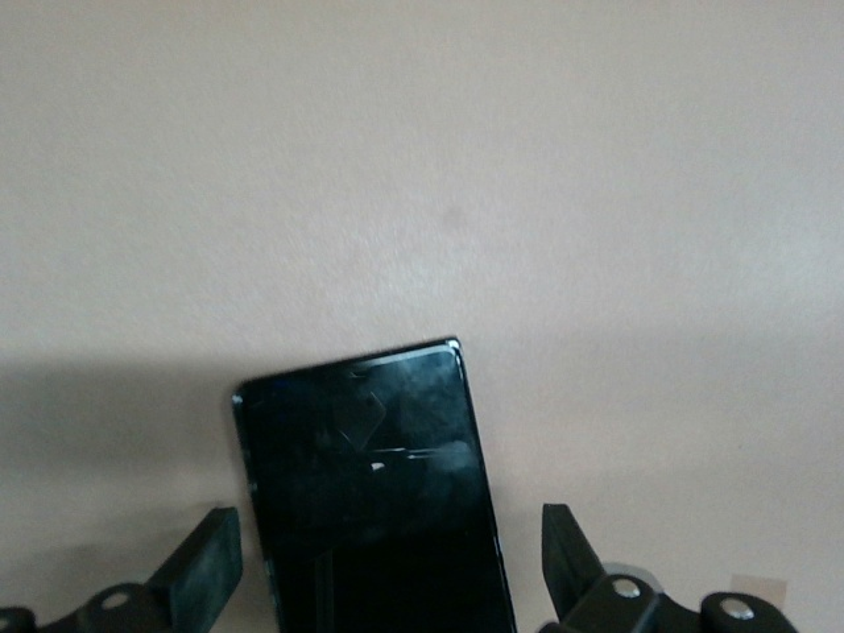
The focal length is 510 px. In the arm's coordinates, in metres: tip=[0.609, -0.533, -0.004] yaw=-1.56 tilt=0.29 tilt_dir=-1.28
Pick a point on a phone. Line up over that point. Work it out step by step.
Phone: pixel (361, 447)
Where the gripper would land: (393, 515)
Offset right in the picture ≈ -0.009 m
Offset up in the picture ≈ 0.023 m
Picture right, in the arm's axes = (cos(yaw), sin(yaw)) = (cos(-1.56), sin(-1.56)) = (0.011, -1.000)
Picture up, in the arm's axes = (-sin(yaw), cos(yaw)) = (1.000, 0.011)
Move = offset right · picture right + offset up · picture up = -0.009 · (0.011, -1.000) + 0.023 · (1.000, 0.011) = (0.023, 0.009) m
Target = tip + move = (0.609, -0.533) + (0.023, 0.009) = (0.632, -0.524) m
Length of the move = √(0.023² + 0.009²) = 0.025 m
Already lined up (within 0.02 m)? 0.025 ≥ 0.02, so no
